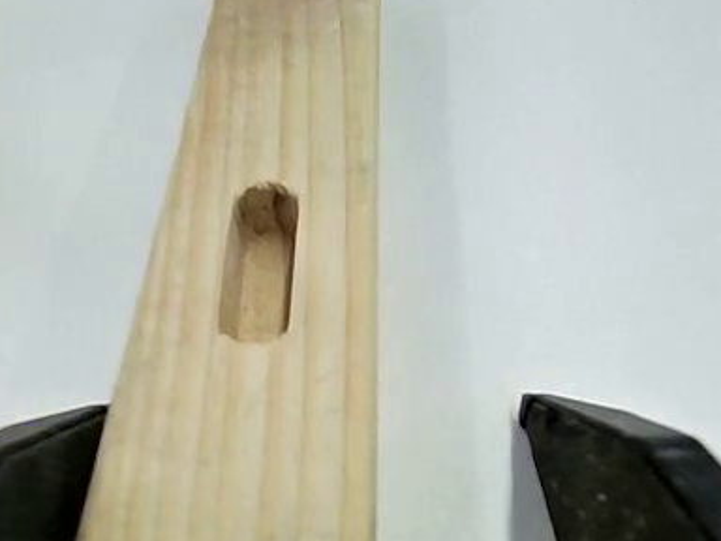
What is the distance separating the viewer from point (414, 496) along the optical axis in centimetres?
9.3

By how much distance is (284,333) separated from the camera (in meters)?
0.082

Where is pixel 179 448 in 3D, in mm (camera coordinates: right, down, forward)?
(-24, 23, 72)

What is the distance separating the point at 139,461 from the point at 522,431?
64 millimetres

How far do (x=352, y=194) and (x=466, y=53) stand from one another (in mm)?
74

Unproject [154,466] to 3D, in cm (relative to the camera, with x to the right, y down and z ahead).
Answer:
(-2.7, 2.6, 7.1)

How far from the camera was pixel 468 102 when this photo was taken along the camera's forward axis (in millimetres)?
143

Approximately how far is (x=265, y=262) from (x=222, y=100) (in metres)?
0.033

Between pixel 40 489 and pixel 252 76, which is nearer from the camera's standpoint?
pixel 40 489

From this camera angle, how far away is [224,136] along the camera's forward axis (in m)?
0.104

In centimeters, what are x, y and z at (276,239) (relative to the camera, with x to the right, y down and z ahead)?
(-1.5, -0.5, 10.0)

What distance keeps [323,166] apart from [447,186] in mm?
39

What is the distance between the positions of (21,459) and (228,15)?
0.093m

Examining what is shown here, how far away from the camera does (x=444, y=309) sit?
0.113 metres

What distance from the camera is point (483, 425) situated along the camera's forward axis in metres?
0.100

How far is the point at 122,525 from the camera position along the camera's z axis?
67 mm

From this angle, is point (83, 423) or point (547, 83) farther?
point (547, 83)

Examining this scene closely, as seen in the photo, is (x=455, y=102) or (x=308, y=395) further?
(x=455, y=102)

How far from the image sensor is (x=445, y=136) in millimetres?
138

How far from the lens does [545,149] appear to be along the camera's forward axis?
0.134 m
